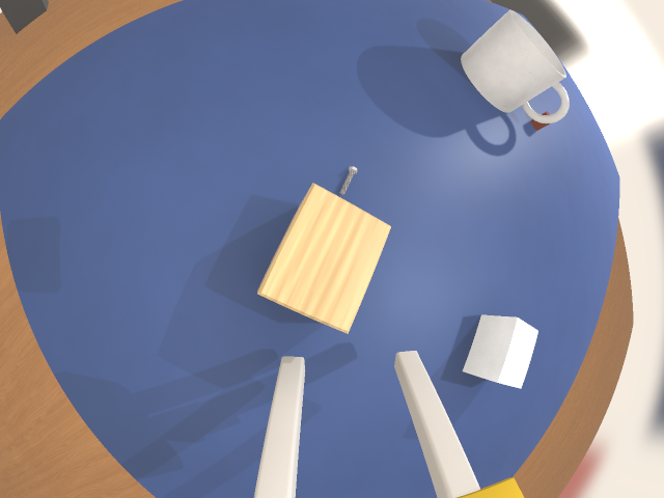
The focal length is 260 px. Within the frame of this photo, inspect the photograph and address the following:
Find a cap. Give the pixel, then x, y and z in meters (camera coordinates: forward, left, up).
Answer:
(538, 125), at (0.237, -0.266, 0.159)

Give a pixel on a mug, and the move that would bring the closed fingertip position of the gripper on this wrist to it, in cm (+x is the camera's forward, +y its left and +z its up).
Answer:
(515,67), offset (4.5, -16.6, 22.8)

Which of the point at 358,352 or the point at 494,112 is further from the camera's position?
the point at 494,112

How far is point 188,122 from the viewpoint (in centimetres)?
13.0

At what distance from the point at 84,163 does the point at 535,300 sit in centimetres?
37.8

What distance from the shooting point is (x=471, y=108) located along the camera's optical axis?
0.204 metres

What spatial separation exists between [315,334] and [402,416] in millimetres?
84

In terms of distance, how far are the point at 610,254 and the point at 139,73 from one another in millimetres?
726

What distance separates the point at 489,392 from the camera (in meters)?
0.168

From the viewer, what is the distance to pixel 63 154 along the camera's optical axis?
0.329ft

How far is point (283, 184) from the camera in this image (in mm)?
142

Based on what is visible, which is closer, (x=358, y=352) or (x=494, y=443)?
(x=358, y=352)

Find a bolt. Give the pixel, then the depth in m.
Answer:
[349, 180], 0.150 m

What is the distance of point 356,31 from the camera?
179 millimetres

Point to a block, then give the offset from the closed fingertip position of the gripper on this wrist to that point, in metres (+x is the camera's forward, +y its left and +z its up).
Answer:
(501, 350), offset (0.019, -0.103, -0.012)

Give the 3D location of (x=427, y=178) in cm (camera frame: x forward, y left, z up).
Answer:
(17.2, -6.8, 4.9)

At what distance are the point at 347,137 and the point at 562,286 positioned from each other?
0.947ft

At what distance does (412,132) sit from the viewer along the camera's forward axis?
0.574 ft

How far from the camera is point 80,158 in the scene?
105 millimetres

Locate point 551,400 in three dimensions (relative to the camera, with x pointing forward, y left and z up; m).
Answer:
(0.199, -0.264, -0.183)

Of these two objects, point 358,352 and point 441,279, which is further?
point 441,279
